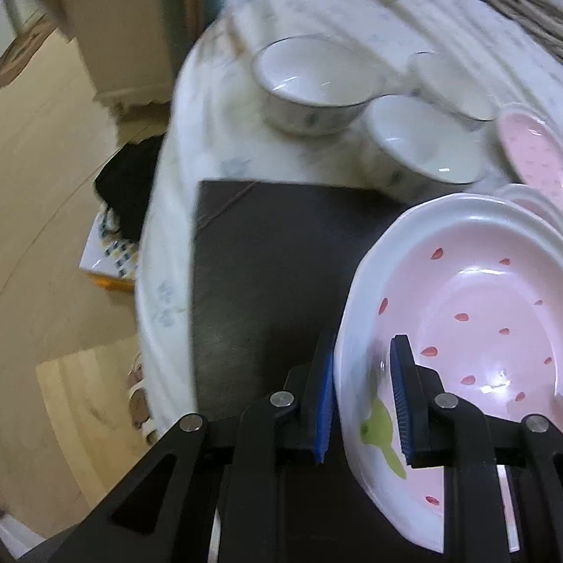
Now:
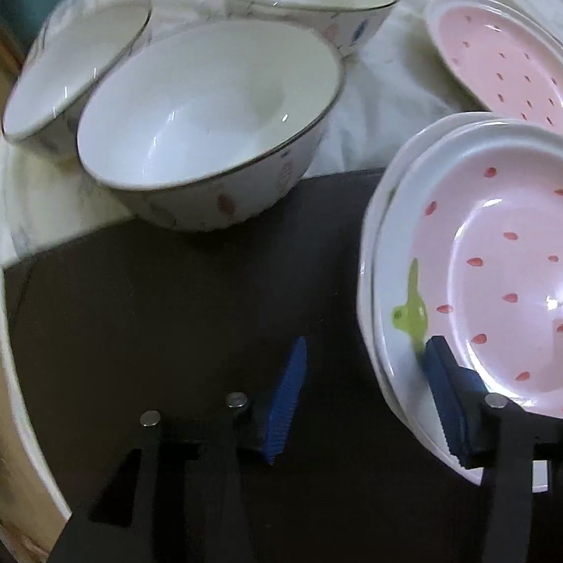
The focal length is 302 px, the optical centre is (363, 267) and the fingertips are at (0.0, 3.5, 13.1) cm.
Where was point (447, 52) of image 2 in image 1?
[507, 145]
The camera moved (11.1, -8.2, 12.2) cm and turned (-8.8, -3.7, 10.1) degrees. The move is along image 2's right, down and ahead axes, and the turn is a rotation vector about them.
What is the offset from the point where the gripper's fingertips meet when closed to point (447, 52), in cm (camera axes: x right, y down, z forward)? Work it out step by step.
In image 1: (507, 145)
Lens distortion: too large to triangulate
Depth by eye ≈ 17.0 cm
Right of the camera ≈ 6.0 cm
Down from the camera ≈ -15.4 cm
From the fingertips = (right, down, depth) − fingertips = (6.0, -15.4, 17.0) − (0.0, 3.5, 13.1) = (6.0, -18.9, 3.9) cm
Would closing now pinch that exact spot? no
